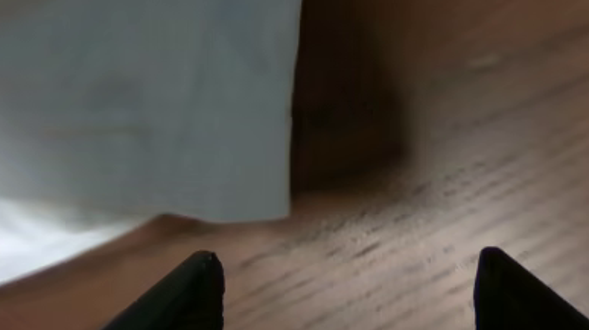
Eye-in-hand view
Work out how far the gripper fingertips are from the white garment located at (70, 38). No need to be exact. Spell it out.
eight centimetres
